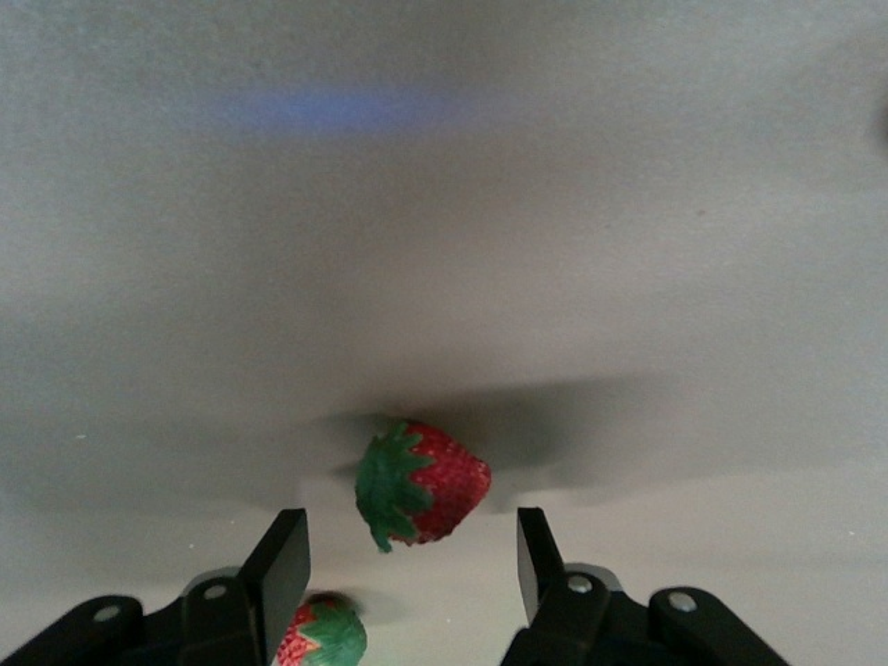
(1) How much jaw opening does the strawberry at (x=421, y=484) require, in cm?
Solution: 3.2 centimetres
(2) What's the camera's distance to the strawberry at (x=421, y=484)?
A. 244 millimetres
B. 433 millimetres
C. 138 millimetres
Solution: C.
